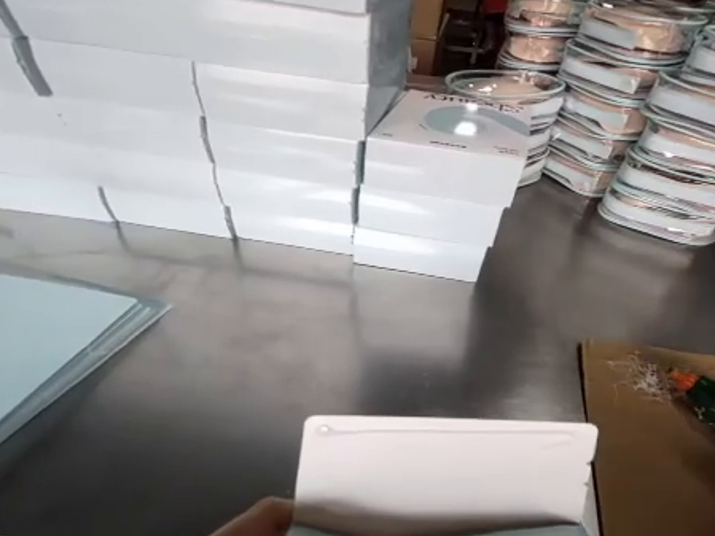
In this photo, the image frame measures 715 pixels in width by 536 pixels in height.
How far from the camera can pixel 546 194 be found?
74.6 cm

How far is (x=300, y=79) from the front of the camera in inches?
15.38

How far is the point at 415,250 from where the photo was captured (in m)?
0.53

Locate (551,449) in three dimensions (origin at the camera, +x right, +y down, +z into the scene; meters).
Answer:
(0.092, 0.113, 0.237)

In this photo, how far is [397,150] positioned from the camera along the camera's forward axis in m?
0.42

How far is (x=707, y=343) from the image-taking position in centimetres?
77.5

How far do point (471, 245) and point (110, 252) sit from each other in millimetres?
400

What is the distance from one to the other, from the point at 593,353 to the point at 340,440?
292 mm

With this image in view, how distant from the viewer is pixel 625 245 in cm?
65.1

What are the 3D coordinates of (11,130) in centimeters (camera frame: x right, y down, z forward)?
(-33.5, -18.4, 55.5)

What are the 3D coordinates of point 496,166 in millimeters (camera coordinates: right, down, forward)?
(117, -113, 403)

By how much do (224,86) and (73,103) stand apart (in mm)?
164

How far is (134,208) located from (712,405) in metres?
0.63

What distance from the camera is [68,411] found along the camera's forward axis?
446 mm

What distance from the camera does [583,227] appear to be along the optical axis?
2.356 ft

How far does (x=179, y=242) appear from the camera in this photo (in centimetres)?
63.0
